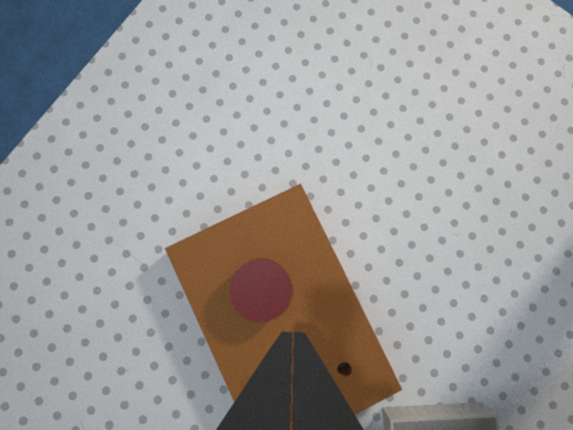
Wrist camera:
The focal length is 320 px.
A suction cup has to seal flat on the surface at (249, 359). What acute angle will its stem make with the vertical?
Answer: 0 deg
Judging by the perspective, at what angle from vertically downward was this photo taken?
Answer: 5 deg
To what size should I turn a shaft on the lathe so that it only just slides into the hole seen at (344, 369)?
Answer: 0.4 in
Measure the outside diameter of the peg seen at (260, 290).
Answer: 1.7 in
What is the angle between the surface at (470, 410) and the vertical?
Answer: 0 deg
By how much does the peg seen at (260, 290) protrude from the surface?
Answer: 0.5 in
